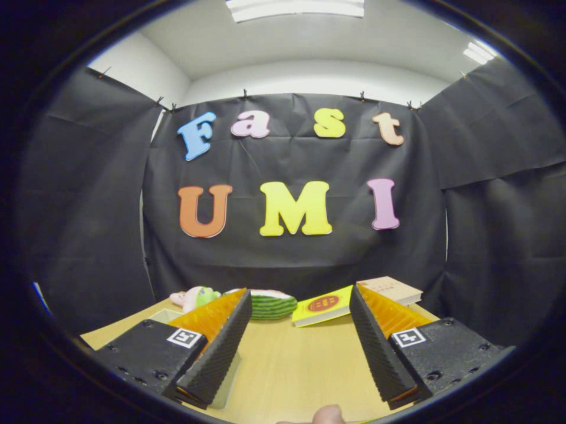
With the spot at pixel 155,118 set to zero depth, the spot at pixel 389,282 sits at -32.9cm.
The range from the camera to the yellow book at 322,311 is 59.2cm.
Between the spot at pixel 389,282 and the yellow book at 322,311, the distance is 34.9cm.
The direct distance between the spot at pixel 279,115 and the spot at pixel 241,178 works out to 55.8cm.
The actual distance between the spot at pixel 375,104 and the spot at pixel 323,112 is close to 42.8cm.
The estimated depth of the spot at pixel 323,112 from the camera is 112.2cm.
